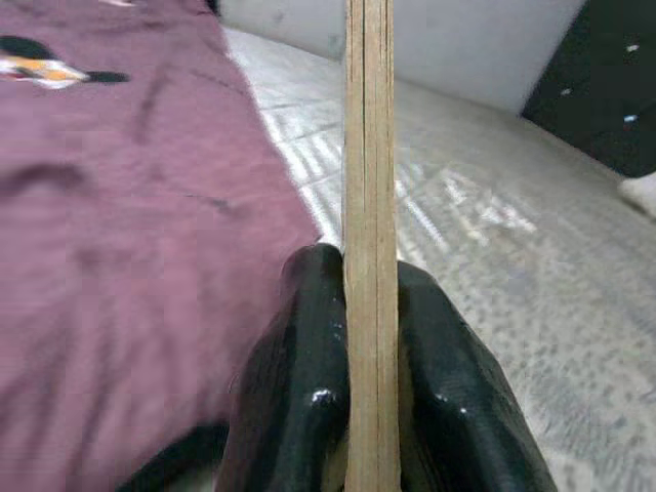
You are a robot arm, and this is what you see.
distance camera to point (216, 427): 7.1 inches
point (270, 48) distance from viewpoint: 43.4 inches
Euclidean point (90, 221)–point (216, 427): 5.1 inches
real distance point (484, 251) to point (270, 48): 34.8 inches
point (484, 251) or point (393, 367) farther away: point (484, 251)
